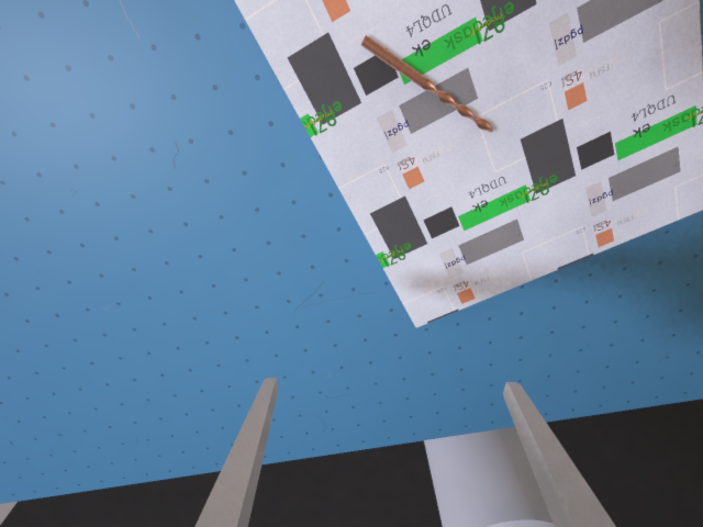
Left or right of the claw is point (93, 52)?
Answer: left
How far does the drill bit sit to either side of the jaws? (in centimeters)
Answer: right: 1.0
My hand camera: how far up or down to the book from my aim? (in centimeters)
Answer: up: 6.3
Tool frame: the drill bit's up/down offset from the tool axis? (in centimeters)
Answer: up: 7.0
